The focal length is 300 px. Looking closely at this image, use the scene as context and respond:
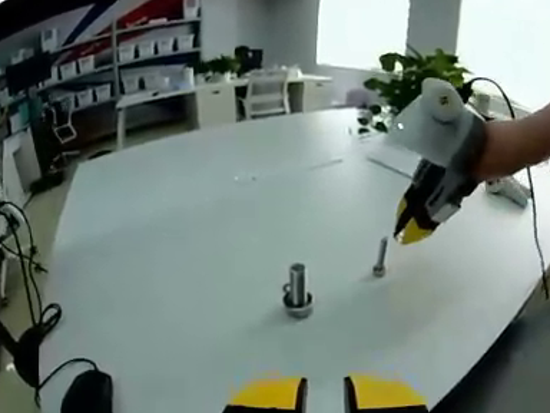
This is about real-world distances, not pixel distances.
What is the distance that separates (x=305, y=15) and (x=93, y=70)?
332.0cm

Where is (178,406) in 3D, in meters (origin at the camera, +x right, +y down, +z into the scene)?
(-0.108, 0.199, 0.253)

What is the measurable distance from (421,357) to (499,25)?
126.96 inches

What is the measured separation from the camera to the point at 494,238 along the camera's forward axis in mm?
477

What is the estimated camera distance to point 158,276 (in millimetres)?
434

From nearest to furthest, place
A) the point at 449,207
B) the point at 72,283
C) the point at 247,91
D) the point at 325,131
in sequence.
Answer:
the point at 449,207 < the point at 72,283 < the point at 325,131 < the point at 247,91

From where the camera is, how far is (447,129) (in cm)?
24.1

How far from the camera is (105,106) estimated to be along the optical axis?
3533mm

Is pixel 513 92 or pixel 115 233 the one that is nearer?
pixel 115 233

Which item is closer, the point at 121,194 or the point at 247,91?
the point at 121,194

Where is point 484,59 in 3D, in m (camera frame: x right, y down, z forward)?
(1.995, -1.565, 2.242)

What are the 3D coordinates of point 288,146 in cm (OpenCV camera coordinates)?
(3.9, -18.1, 91.3)

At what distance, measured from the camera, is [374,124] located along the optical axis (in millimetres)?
1044

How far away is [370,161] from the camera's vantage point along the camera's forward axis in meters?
0.802

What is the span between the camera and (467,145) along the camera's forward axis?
9.72 inches

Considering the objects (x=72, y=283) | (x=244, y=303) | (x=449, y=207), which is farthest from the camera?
(x=72, y=283)

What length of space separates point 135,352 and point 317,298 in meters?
0.246

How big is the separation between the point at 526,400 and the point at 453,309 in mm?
168

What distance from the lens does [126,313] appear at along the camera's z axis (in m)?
0.367

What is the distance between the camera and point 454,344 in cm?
29.2

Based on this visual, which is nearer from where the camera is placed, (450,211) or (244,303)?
(450,211)

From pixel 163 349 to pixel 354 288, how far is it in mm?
262

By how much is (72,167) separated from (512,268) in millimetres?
4054
